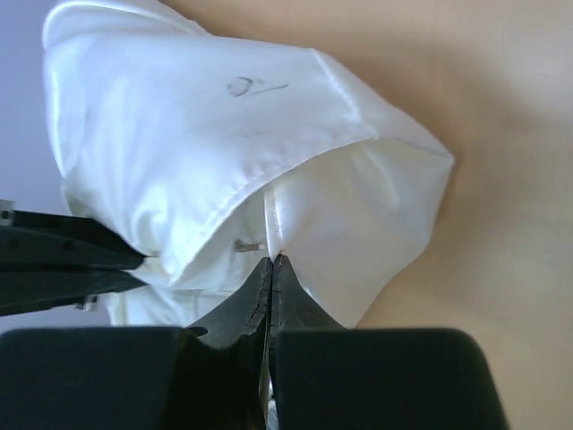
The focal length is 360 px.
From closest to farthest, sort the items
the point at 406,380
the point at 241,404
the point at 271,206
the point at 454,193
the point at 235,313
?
1. the point at 406,380
2. the point at 241,404
3. the point at 235,313
4. the point at 271,206
5. the point at 454,193

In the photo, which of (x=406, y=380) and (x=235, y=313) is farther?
(x=235, y=313)

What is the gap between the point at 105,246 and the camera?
0.814 feet

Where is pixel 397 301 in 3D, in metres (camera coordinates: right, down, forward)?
(0.080, 0.061, 0.256)

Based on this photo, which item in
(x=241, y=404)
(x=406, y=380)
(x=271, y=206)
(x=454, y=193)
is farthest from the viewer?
(x=454, y=193)

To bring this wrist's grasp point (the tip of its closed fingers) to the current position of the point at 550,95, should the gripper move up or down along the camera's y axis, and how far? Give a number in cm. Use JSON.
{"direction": "up", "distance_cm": 7.5}

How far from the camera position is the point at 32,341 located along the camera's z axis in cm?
3.5

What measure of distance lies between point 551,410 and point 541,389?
1.1cm

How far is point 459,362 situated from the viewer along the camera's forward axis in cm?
3.3

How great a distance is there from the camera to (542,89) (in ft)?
0.542

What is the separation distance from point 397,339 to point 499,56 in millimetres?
194

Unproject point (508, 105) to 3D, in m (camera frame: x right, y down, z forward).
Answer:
(0.112, -0.056, 0.177)

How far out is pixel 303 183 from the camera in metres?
0.155

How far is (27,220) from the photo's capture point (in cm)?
23.9

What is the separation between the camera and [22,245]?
0.227 meters

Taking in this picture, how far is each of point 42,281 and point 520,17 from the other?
31.2cm

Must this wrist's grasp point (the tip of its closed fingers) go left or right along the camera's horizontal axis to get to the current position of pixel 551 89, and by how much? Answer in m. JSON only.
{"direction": "right", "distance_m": 0.127}

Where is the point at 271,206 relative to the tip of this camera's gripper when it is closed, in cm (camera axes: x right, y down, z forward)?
(-0.1, -2.3, 0.2)

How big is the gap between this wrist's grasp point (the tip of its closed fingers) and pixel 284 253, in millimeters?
7

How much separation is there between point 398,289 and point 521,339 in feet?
0.257

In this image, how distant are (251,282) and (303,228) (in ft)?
0.163

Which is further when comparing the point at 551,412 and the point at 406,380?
the point at 551,412

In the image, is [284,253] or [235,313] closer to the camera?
[235,313]

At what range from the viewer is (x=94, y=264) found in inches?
9.73

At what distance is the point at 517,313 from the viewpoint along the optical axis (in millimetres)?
193

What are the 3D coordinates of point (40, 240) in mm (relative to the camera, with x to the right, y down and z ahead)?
(-160, 16, 232)

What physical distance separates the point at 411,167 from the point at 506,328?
111 mm
